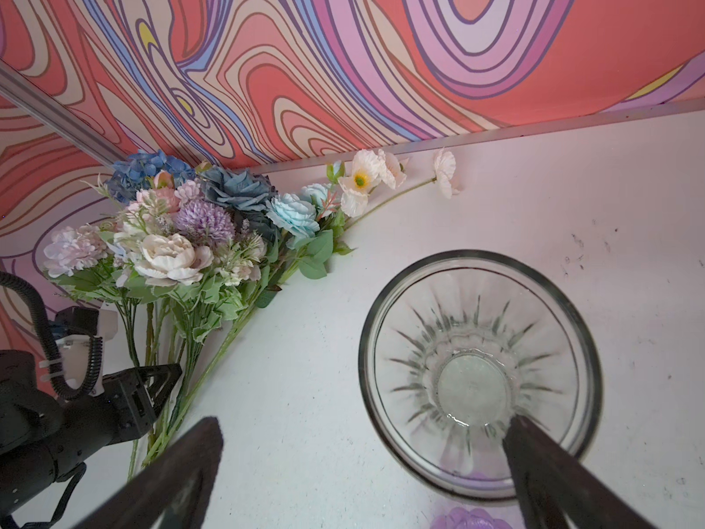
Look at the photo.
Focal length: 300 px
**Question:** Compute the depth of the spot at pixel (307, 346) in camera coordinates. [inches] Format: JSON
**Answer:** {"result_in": 15.7}

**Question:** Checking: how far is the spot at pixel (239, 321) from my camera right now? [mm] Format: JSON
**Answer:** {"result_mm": 420}

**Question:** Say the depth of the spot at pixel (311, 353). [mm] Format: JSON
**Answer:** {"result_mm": 394}

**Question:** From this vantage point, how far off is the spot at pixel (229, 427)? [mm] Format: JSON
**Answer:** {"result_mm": 397}

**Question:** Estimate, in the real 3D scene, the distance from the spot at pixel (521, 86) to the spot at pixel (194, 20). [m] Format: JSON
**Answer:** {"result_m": 0.446}

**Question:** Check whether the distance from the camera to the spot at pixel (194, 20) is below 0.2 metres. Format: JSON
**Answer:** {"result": false}

